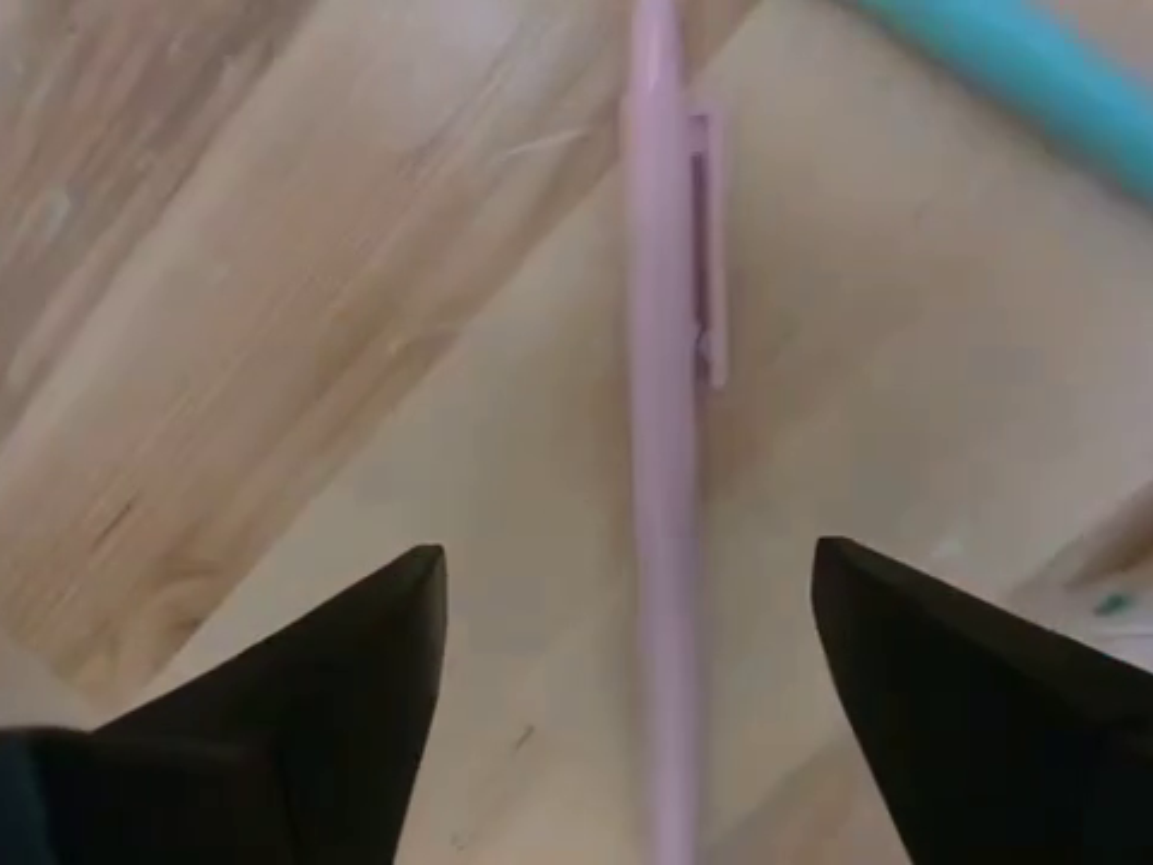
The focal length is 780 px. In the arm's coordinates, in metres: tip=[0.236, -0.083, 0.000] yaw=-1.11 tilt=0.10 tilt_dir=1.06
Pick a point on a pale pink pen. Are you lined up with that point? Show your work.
Pale pink pen: pixel (661, 359)
Spot straight below the gripper: (622, 544)
Gap right in the image: about 0.005 m
Gap up in the image: about 0.029 m
Image right, in the arm's axes = (cos(yaw), sin(yaw)) = (cos(-1.11), sin(-1.11)) = (0.445, -0.896)
Image up, in the arm's axes = (-sin(yaw), cos(yaw)) = (0.896, 0.445)
Move = gap right * image right + gap up * image up = 0.005 * (0.445, -0.896) + 0.029 * (0.896, 0.445) = (0.028, 0.008) m
Target = tip + move = (0.236, -0.083) + (0.028, 0.008) = (0.264, -0.075) m
Length of the move = sqrt(0.028^2 + 0.008^2) = 0.029 m
Lined up (within 0.02 m)? 0.029 >= 0.02, so no
